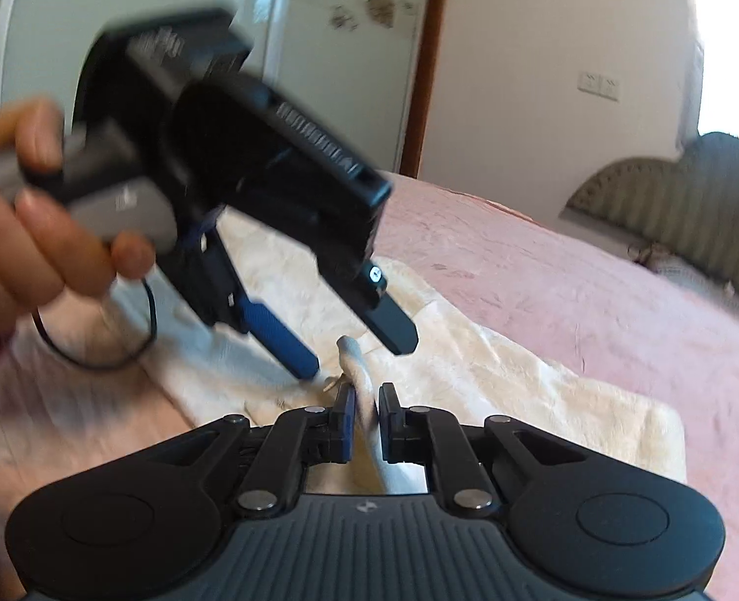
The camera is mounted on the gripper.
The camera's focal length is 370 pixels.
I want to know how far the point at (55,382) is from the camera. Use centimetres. about 17.0 cm
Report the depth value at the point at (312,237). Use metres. about 0.130 m
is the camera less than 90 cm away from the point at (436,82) no
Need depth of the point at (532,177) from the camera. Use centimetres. about 138.0 cm
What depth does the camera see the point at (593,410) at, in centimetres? about 19.5 cm
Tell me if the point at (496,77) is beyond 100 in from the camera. no
